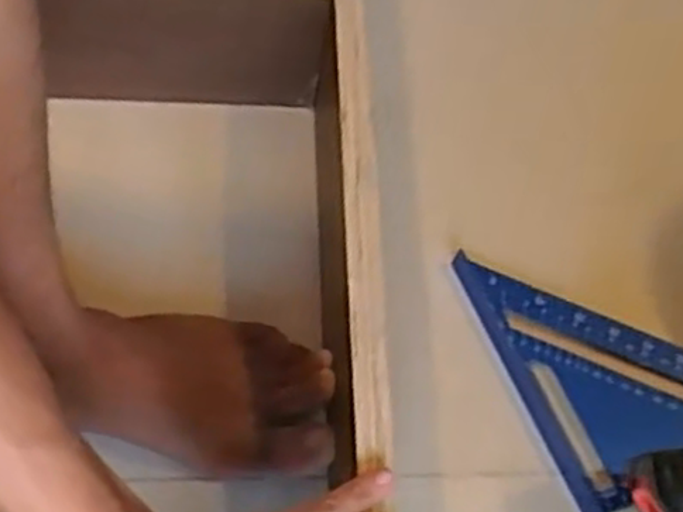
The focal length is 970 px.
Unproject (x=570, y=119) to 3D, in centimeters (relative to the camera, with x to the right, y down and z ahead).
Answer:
(21.4, -12.9, 98.2)

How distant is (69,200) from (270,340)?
0.553 feet

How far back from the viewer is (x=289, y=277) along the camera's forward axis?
68.8 cm

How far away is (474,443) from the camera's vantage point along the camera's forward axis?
23.52 inches

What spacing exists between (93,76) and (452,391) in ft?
1.04

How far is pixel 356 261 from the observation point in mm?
516

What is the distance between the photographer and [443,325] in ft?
2.06

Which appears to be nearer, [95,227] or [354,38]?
[354,38]

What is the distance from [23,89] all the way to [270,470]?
271 millimetres

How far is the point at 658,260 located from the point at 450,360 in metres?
0.24

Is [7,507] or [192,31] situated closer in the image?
[7,507]

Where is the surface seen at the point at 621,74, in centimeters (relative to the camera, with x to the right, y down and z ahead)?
(25.1, -16.4, 94.7)

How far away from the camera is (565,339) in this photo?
62.4 centimetres

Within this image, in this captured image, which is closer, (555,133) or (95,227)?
(95,227)

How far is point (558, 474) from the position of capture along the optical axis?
593 millimetres

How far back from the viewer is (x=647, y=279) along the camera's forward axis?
796mm

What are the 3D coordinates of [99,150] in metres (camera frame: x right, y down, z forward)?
(-0.165, -0.072, 0.653)

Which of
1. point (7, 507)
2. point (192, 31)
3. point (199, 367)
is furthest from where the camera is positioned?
point (192, 31)

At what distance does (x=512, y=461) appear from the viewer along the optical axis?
59.4 centimetres

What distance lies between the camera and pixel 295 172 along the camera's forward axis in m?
0.69

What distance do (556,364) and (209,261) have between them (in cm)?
23.9

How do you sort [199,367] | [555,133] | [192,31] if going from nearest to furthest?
[199,367], [192,31], [555,133]

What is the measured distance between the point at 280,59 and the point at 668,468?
0.34m
